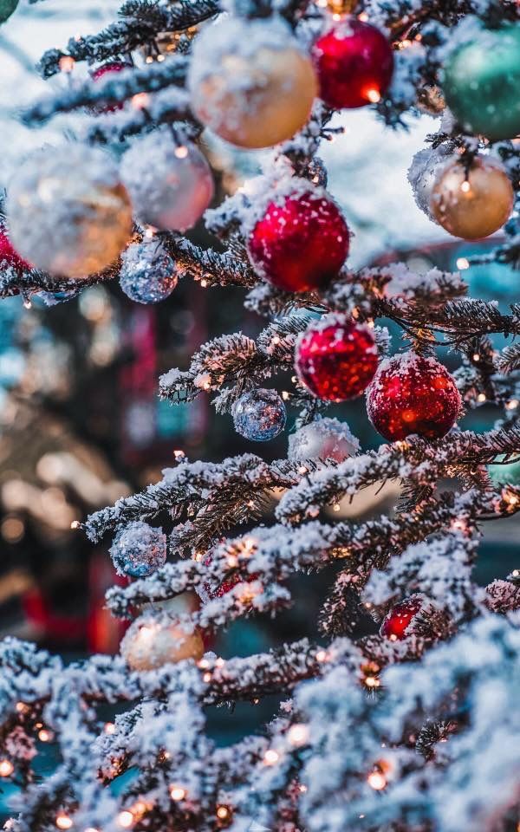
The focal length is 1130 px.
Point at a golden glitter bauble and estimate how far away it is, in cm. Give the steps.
Location: (251, 82)
Edge pixels: (208, 27), (291, 136)
Size in the image = sqrt((291 - 208)^2 + (136 - 27)^2) = 137 px
Actual size: about 9.0 cm
Distance = focal length * actual size / size in the image = 1130 * 9.0 / 137 = 74.2 cm
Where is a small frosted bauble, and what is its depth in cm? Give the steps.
Location: (69, 210)
Edge pixels: (54, 147), (83, 276)
Size in the image = sqrt((83 - 54)^2 + (276 - 147)^2) = 132 px
Actual size: about 9.1 cm
Distance = focal length * actual size / size in the image = 1130 * 9.1 / 132 = 77.9 cm
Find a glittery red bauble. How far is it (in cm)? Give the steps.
Location: (299, 242)
Edge pixels: (263, 277), (336, 206)
Size in the image = sqrt((336 - 263)^2 + (277 - 206)^2) = 102 px
Actual size: about 7.5 cm
Distance = focal length * actual size / size in the image = 1130 * 7.5 / 102 = 83.1 cm
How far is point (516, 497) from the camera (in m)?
0.92
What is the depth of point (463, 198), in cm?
89.1
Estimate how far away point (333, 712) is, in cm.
74.8
